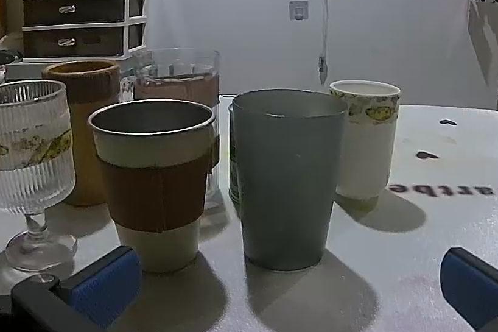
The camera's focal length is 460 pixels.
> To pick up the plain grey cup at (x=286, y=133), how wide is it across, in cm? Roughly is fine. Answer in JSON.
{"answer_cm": 6}
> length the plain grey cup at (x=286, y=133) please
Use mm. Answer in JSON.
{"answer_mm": 125}
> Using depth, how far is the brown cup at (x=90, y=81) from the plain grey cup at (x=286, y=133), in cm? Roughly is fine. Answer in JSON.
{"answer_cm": 18}
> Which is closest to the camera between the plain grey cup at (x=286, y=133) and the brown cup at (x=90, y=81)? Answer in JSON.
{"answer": "plain grey cup"}
